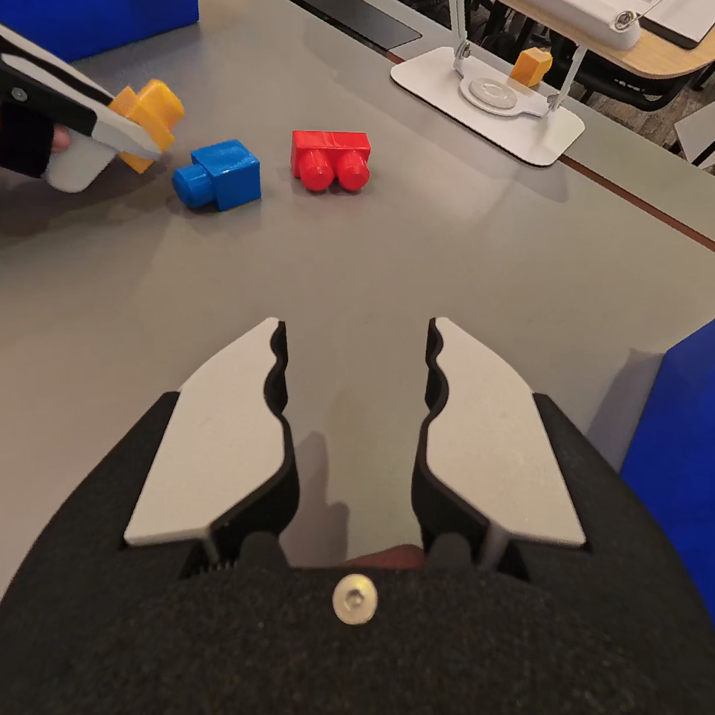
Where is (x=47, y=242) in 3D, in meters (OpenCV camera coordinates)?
(-0.202, -0.076, 0.236)

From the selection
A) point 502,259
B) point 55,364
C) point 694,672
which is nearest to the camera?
point 694,672

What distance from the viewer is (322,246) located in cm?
28.1

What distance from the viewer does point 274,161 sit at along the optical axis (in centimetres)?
31.8

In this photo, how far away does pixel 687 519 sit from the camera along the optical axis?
6.07 inches

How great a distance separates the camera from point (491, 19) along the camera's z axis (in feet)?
6.285

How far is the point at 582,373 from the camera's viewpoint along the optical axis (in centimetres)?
26.8

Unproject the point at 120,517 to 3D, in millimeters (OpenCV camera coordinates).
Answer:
(-41, 28, 64)

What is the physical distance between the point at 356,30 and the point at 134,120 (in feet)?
1.288

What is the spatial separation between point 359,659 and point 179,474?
0.149ft

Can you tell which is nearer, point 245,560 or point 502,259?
point 245,560

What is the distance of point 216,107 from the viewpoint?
339 mm

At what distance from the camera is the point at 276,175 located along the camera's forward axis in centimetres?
30.8

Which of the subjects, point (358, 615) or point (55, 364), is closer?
point (358, 615)

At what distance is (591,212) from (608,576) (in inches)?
16.56

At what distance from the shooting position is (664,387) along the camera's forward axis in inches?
10.04

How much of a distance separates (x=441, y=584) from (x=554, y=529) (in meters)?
0.024

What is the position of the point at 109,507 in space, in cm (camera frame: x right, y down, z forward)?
(-4.4, 2.6, 6.6)

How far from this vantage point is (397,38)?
48.8 centimetres

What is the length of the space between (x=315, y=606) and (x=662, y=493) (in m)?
0.207

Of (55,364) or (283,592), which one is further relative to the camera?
(55,364)

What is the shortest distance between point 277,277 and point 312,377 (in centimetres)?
8.2

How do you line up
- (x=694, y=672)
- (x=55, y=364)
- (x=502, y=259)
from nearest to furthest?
1. (x=694, y=672)
2. (x=55, y=364)
3. (x=502, y=259)
